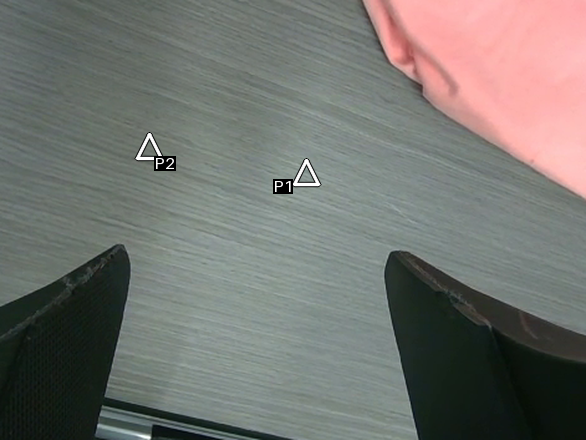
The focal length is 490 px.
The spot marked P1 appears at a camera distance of 0.309 meters.
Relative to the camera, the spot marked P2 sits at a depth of 0.286 meters.
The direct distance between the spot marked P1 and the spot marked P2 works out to 0.098 meters.
